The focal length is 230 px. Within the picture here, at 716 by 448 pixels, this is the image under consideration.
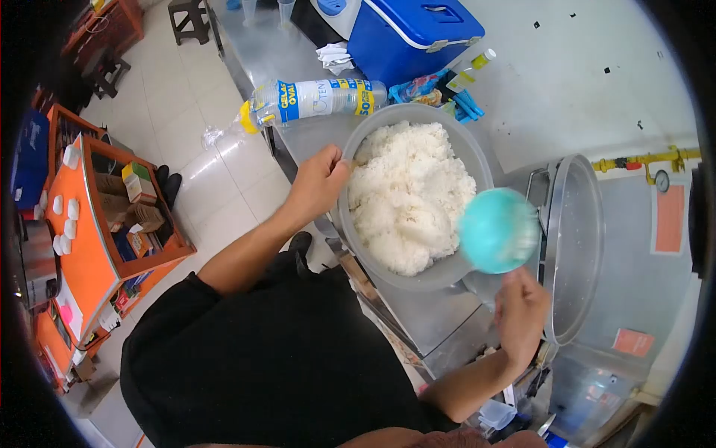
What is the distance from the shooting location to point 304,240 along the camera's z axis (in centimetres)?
122.1

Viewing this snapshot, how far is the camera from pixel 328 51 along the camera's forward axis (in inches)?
20.57

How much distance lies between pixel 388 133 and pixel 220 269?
381 millimetres

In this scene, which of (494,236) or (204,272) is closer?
(494,236)

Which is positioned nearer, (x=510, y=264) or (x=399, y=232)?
(x=510, y=264)

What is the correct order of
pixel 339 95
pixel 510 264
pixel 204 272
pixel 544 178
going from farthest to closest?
pixel 339 95 → pixel 544 178 → pixel 204 272 → pixel 510 264

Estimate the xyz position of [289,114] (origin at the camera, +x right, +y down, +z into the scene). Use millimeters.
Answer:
(-167, -249, 472)

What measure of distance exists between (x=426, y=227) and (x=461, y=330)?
2.009 ft

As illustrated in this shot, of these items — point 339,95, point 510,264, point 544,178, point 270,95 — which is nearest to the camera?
point 510,264

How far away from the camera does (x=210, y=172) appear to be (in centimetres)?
118.2

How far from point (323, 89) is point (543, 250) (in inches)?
22.27

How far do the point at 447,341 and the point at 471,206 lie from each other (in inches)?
24.99

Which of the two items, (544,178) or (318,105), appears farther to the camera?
(318,105)

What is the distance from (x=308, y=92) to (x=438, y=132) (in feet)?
0.987

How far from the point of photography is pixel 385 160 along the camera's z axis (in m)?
0.406

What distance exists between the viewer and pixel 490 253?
242 mm

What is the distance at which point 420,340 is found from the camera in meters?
0.647

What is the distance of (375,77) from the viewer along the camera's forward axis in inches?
21.79

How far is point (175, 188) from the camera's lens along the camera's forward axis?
1.113m

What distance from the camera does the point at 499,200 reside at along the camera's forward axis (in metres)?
0.232

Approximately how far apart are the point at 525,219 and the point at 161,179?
176.1cm

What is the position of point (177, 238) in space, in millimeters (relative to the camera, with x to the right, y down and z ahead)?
(-1061, 99, 1006)

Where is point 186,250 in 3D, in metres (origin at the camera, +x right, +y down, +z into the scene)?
(-1.049, 0.173, 1.072)
